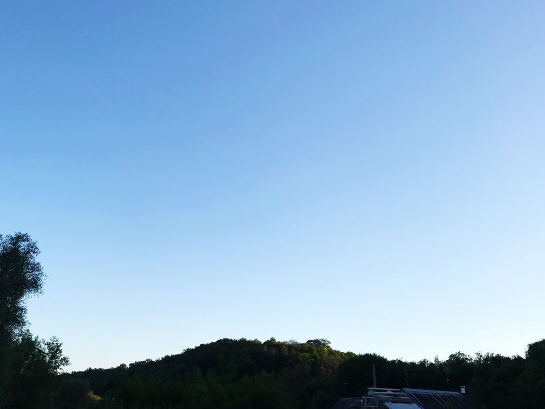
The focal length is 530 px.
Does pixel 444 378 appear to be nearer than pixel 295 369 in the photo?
Yes

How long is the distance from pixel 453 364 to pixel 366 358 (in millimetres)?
9283

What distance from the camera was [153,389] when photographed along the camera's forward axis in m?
40.2

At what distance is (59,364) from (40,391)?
8.53ft

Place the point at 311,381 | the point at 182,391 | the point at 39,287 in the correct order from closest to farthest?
the point at 39,287, the point at 182,391, the point at 311,381

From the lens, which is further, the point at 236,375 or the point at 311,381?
the point at 311,381

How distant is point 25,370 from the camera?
3429 cm

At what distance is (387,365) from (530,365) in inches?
798

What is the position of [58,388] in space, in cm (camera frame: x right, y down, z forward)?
(-1493, 1281, 3719)

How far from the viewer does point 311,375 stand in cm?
7434

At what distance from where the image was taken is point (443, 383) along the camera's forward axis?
58.6m

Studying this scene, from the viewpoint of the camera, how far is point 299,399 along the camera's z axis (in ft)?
199

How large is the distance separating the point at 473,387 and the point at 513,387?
428 cm

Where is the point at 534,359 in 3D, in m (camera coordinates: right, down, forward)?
(22.60, 13.33, 47.17)

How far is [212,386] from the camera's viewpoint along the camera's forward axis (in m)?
38.4

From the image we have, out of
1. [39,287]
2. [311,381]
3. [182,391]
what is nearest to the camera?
[39,287]

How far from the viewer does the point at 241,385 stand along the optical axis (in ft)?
120

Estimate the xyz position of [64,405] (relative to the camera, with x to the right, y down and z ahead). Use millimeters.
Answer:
(-22989, 22148, 58934)

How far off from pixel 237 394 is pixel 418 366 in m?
31.4

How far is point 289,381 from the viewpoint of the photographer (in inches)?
2797

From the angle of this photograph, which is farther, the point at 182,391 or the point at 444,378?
the point at 444,378

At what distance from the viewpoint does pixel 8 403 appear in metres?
30.9

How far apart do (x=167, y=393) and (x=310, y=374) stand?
38587 mm
